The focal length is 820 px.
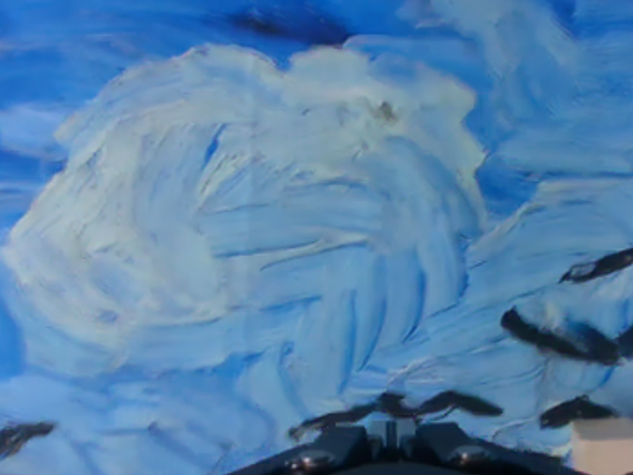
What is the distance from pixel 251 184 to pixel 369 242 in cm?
6.1

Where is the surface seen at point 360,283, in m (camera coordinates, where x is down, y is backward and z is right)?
(0.022, -0.382, 0.020)

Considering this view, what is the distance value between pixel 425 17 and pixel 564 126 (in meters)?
0.081

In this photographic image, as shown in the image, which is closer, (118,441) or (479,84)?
(479,84)

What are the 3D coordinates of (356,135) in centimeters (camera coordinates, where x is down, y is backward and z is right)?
(-4.7, -37.5, 1.8)

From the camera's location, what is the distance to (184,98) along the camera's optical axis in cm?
38.4

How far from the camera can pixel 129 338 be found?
0.398 m

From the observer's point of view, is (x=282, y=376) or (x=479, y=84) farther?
(x=282, y=376)

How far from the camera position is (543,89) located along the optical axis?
36.2cm

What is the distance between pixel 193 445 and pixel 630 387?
20.6 centimetres

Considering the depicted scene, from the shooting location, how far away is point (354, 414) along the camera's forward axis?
0.388 meters

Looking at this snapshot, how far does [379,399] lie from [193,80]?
171 millimetres

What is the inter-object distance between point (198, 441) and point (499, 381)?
14.4 cm

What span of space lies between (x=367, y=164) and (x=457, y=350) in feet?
0.317

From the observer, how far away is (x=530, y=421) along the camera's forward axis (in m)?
0.377

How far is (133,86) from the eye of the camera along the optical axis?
0.386 meters

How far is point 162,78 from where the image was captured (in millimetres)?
384

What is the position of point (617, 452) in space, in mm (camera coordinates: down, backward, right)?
(93, -345, 129)

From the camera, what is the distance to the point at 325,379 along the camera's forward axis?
1.272 feet

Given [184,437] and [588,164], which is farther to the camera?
[184,437]

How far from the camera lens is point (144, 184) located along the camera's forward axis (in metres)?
0.390
